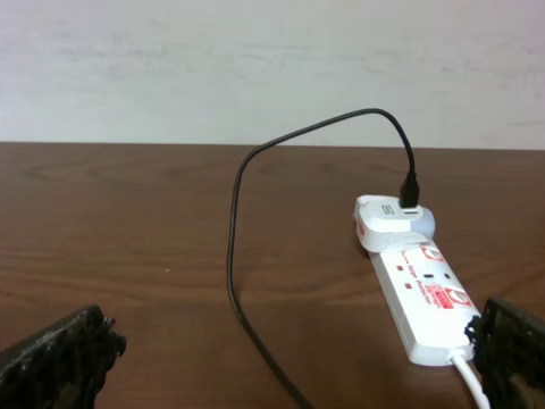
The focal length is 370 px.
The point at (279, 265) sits thirty-six centimetres from the camera.
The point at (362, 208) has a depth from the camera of thirty-six centimetres.
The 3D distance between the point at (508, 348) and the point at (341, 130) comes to fifty-eight centimetres.
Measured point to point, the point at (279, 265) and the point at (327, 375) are twelve centimetres apart.
